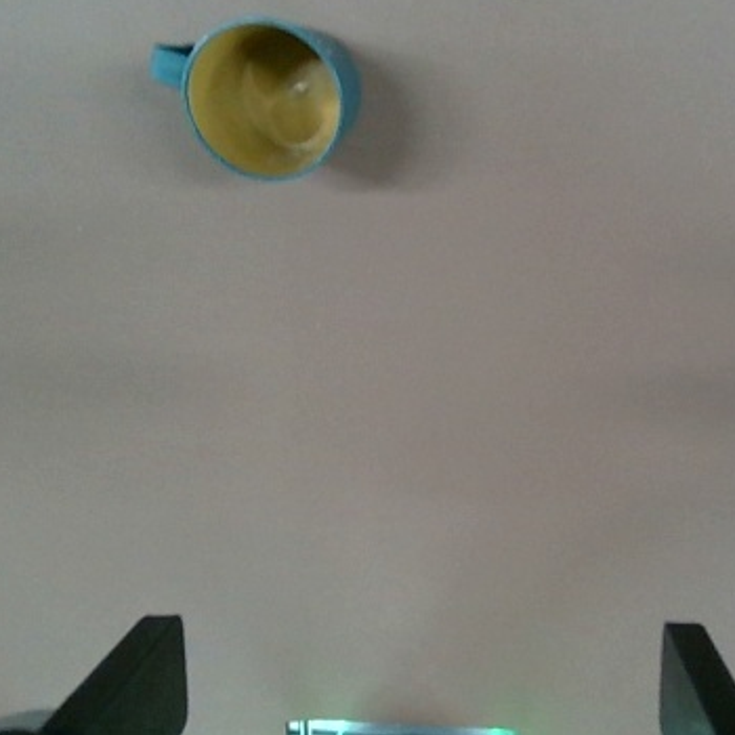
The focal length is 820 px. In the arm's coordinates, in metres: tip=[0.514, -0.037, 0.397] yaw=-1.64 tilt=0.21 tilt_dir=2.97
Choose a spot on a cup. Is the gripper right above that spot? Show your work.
Cup: pixel (267, 97)
Where the gripper would land: (473, 244)
Offset right in the picture ≈ -0.128 m
Offset up in the picture ≈ 0.094 m
Picture right, in the arm's axes = (cos(yaw), sin(yaw)) = (cos(-1.64), sin(-1.64)) = (-0.069, -0.998)
Picture up, in the arm's axes = (-sin(yaw), cos(yaw)) = (0.998, -0.069)
Move = offset right * picture right + offset up * picture up = -0.128 * (-0.069, -0.998) + 0.094 * (0.998, -0.069) = (0.103, 0.121) m
Target = tip + move = (0.514, -0.037) + (0.103, 0.121) = (0.617, 0.084) m
Distance to move = sqrt(0.103^2 + 0.121^2) = 0.159 m
Lined up (within 0.02 m)? 0.159 >= 0.02, so no
